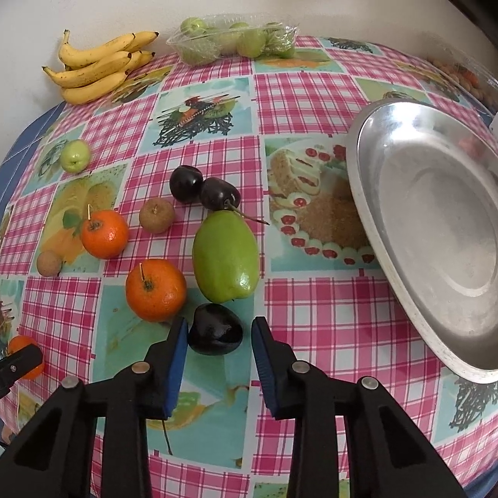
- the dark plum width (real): 2.8 centimetres
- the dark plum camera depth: 11.7 centimetres
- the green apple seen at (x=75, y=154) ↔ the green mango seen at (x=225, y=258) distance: 21.5 centimetres
